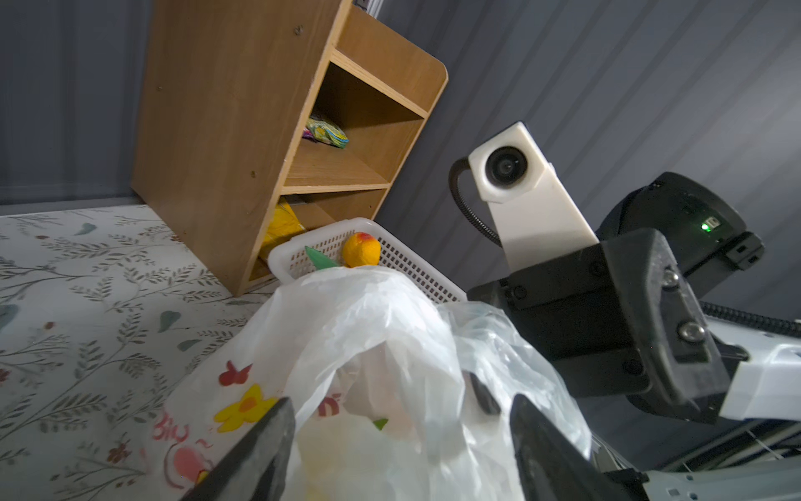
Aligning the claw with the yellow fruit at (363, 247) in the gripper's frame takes 0.058 metres left and 0.120 metres down.
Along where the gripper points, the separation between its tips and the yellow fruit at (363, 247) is 0.366 metres.
